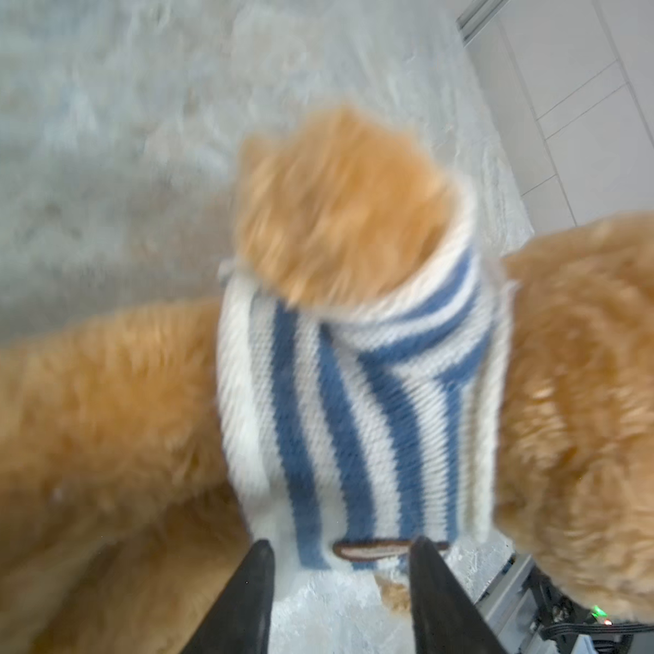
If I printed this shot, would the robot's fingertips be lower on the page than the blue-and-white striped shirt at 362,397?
yes
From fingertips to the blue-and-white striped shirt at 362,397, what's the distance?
39 mm
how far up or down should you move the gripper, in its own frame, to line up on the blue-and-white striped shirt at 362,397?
33 mm up
